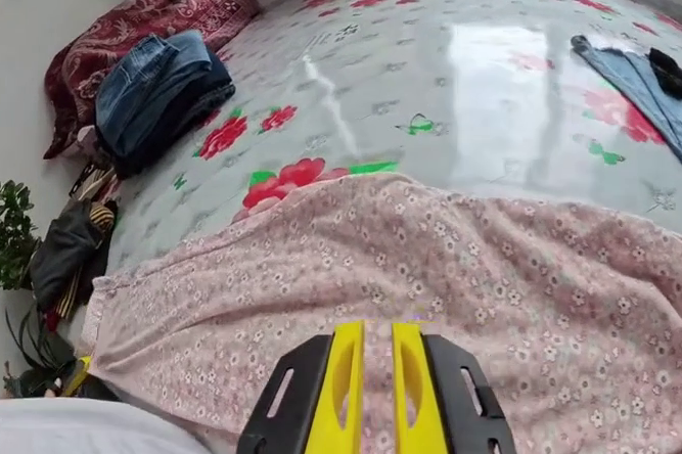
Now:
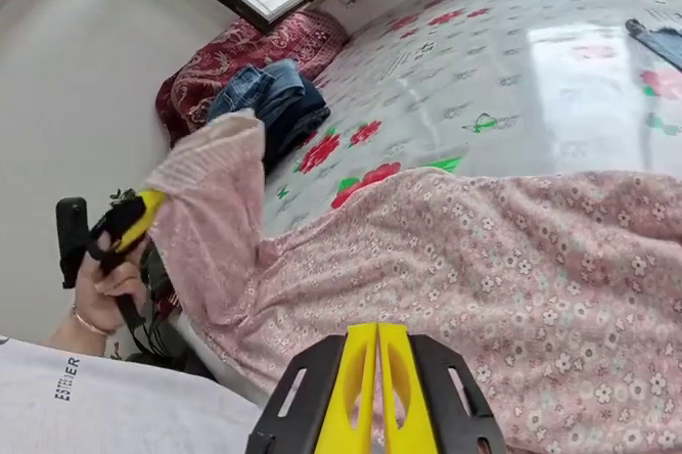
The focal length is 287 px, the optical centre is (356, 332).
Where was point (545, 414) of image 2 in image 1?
[554, 443]
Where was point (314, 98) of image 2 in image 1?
[219, 74]
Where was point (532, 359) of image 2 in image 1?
[536, 393]
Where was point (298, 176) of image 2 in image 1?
[198, 162]
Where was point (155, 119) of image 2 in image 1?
[43, 95]
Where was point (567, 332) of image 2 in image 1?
[567, 367]
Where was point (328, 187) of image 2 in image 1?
[237, 180]
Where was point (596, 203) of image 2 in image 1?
[579, 237]
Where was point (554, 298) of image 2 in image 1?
[547, 331]
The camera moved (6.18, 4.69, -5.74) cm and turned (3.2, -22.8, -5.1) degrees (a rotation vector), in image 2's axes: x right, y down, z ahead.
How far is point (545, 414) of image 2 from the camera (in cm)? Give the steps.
Same point in image 1: (554, 443)
Lens distortion: too large to triangulate
Depth ≈ 14.9 cm
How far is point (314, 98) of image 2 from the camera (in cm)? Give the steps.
Same point in image 1: (219, 74)
Lens distortion: too large to triangulate
Depth ≈ 64.8 cm
